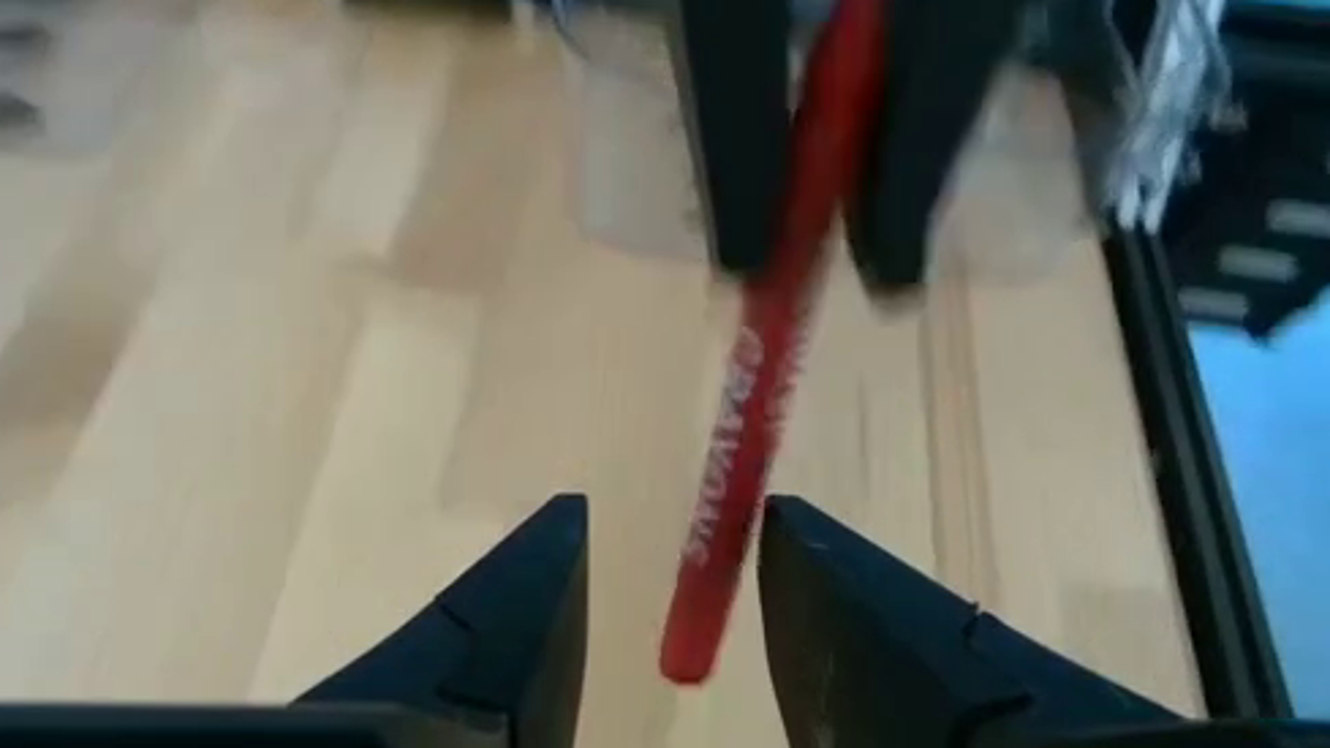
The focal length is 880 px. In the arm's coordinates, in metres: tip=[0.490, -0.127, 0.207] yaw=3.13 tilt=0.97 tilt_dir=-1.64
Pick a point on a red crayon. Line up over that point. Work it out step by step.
Red crayon: pixel (752, 382)
Where the gripper would land: (679, 543)
Gap right in the picture ≈ 0.004 m
Gap up in the picture ≈ 0.008 m
Picture right, in the arm's axes = (cos(yaw), sin(yaw)) = (cos(3.13), sin(3.13)) = (-1.000, 0.012)
Picture up, in the arm's axes = (-sin(yaw), cos(yaw)) = (-0.012, -1.000)
Move = gap right × picture right + gap up × picture up = 0.004 × (-1.000, 0.012) + 0.008 × (-0.012, -1.000) = (-0.004, -0.008) m
New position = tip + move = (0.490, -0.127) + (-0.004, -0.008) = (0.486, -0.135) m
Length of the move = √((-0.004)² + (-0.008)²) = 0.009 m
Lined up before the move (within 0.02 m)? 0.009 < 0.02, so yes
